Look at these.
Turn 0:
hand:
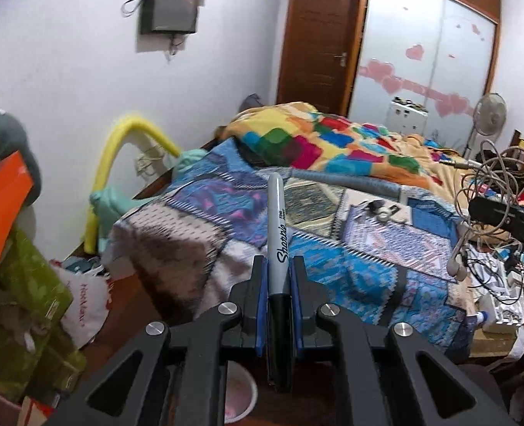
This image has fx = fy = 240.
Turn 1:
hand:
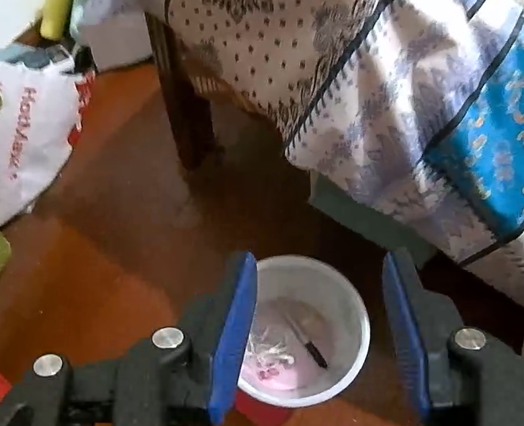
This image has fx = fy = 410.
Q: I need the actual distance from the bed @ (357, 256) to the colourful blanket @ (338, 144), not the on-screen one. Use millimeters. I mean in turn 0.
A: approx 606 millimetres
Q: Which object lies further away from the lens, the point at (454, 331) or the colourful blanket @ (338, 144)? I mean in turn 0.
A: My answer is the colourful blanket @ (338, 144).
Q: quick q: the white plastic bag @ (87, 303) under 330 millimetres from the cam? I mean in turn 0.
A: No.
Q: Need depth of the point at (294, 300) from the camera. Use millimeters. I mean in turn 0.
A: Its depth is about 89 millimetres.
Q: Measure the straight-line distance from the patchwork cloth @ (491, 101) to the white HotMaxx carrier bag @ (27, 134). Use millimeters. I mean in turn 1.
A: They're about 713 millimetres apart.
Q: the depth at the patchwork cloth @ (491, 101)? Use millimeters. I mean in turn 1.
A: Roughly 308 millimetres from the viewpoint.
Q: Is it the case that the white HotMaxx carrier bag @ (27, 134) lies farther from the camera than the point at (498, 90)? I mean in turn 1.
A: Yes.
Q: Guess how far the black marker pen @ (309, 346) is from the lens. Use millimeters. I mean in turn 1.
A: It's about 609 millimetres away.
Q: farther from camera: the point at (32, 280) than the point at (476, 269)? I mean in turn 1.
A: Yes.
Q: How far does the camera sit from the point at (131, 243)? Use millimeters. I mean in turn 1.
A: The point at (131, 243) sits about 708 millimetres away.
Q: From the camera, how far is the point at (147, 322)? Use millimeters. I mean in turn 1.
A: I'd estimate 653 millimetres.
